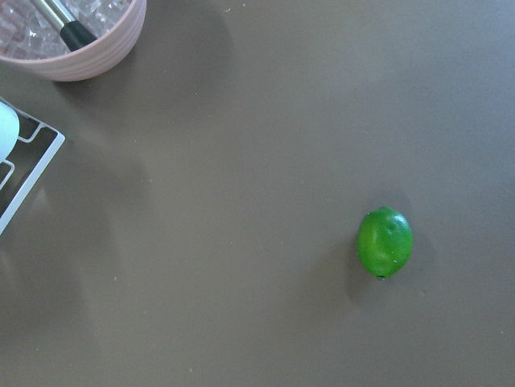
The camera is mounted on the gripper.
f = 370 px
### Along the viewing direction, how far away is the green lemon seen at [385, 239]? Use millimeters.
360 millimeters

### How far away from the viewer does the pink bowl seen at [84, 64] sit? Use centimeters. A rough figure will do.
37 centimeters

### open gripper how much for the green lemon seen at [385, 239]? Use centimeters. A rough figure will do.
5 centimeters

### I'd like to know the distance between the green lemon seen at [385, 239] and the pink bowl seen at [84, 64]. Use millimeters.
343 millimeters

